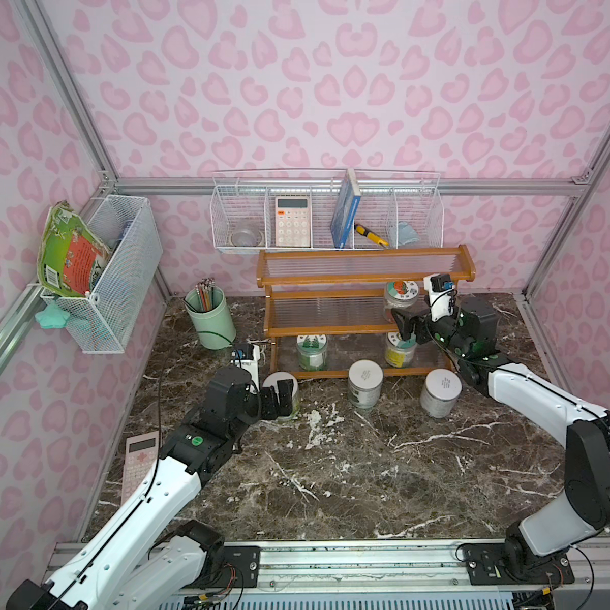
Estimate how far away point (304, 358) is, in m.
0.993
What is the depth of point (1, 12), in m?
0.660
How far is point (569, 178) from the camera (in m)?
0.973
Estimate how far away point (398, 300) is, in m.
0.892
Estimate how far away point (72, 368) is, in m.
0.841
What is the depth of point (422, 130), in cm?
89.5
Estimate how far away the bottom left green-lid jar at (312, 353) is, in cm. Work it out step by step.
Physical size: about 10.6 cm
Edge pixels: (312, 334), (312, 372)
Size in the image = 372 - 334 = 38 px
Focal length: about 380 px
Distance from the camera = focal length * physical size / size in the image = 380 * 10.6 / 38 = 106.0 cm
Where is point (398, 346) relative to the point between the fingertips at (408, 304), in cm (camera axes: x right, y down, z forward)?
-0.6, 10.2, 9.6
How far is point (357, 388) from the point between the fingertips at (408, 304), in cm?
23.2
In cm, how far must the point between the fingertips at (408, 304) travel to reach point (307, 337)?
27.6
